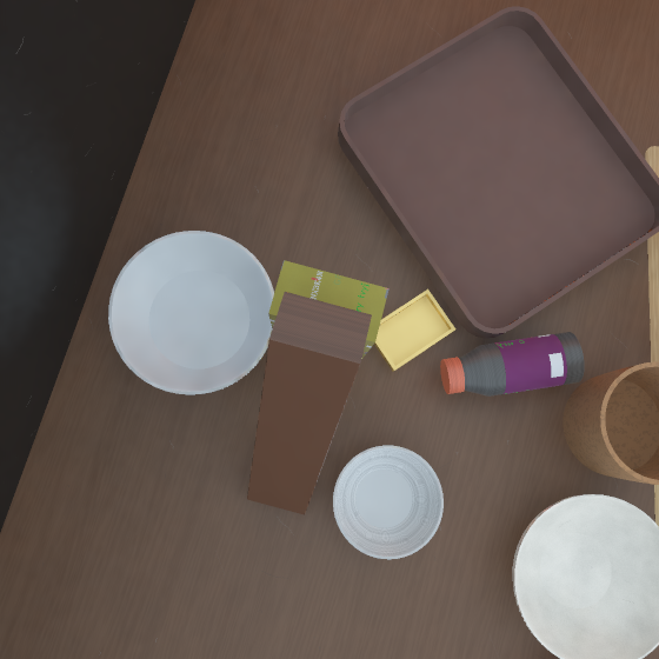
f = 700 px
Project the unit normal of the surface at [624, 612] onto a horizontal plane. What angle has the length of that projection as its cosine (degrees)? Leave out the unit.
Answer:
50
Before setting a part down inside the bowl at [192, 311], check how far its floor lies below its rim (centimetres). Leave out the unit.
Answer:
3.9
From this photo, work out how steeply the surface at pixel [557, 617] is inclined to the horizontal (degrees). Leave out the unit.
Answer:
36
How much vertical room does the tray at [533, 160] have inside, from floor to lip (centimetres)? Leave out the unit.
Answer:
2.4
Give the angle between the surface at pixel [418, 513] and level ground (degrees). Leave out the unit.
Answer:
50
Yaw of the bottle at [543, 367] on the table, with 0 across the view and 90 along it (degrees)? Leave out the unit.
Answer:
9
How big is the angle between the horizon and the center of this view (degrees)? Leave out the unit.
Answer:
81
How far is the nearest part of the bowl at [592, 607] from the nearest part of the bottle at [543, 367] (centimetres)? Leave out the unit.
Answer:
9.1
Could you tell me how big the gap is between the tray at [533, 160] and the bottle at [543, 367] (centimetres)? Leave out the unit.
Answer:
0.7
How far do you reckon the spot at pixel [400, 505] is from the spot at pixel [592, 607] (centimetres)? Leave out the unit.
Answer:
18.3
